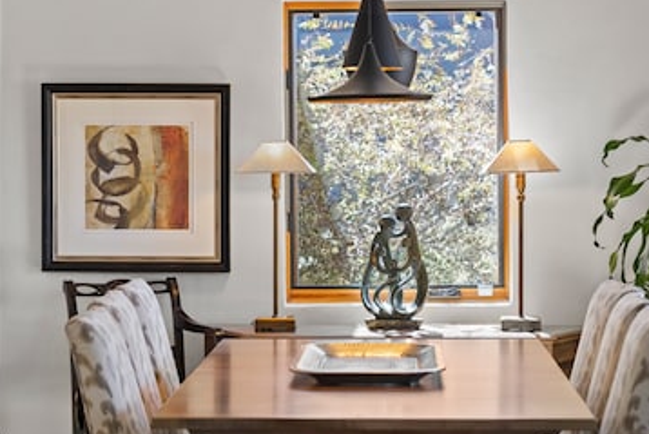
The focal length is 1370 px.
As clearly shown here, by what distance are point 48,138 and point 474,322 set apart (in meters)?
1.96

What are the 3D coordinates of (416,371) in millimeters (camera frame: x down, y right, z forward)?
(409, 243, 3637)

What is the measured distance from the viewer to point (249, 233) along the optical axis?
5.87 metres

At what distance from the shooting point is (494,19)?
19.3 feet

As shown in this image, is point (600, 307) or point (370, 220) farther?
point (370, 220)

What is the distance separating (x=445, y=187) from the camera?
5927 millimetres

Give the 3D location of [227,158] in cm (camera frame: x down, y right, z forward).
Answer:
(-25, -41, 584)

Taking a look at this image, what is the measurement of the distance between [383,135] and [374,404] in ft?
9.01

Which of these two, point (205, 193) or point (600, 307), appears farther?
point (205, 193)

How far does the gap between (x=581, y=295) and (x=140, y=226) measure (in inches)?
74.4

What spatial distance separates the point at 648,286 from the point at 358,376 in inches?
84.0

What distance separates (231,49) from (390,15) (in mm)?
701

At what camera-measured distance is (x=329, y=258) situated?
5.96 meters

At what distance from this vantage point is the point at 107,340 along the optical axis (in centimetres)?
339

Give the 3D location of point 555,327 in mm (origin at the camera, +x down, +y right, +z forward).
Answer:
(463, 967, 5712)

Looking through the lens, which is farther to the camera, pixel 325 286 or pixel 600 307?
pixel 325 286

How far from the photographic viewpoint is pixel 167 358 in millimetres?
4478

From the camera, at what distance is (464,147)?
5.92 meters

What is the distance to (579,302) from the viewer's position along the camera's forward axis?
5776 millimetres

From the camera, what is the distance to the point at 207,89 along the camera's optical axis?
19.1ft

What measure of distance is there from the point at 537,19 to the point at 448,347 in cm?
183
